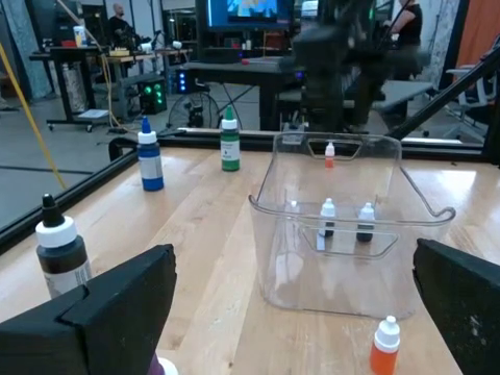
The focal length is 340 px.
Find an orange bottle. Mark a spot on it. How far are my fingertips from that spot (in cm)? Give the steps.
Where the fingertips would meet: pixel (292, 249), depth ~ 11.0 cm
Orange bottle: pixel (383, 347), depth ~ 23.6 cm
Ahead = object depth - fingertip depth = 23.6 - 11.0 = 12.6 cm
Right of the fingertips ~ 7.6 cm
Down from the fingertips ~ 9.1 cm
Total distance = sqrt(ahead**2 + right**2 + down**2) = sqrt(12.6**2 + 7.6**2 + 9.1**2) = 17.3 cm
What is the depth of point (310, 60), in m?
0.363
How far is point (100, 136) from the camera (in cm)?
361.5
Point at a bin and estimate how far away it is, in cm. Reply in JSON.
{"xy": [425, 213], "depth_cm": 31.8}
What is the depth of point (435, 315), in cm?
9.4
